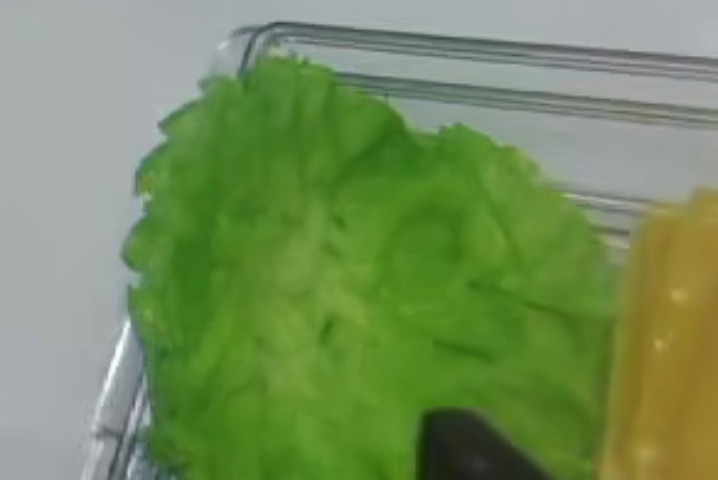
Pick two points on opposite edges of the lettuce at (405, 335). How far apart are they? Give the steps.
Actual span ≈ 12.1 cm
Endpoints: (124, 250), (604, 396)
Span in pixels = √((604 - 124)² + (396 - 250)²) = 502 px
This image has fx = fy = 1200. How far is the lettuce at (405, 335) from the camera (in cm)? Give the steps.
Depth = focal length · actual span / span in pixels = 1200 · 12.1 / 502 = 28.9 cm
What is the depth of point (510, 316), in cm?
30.2
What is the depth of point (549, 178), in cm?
31.8
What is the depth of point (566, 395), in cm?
29.2
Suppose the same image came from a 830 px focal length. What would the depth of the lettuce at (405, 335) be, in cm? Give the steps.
Depth = focal length · actual span / span in pixels = 830 · 12.1 / 502 = 20.0 cm
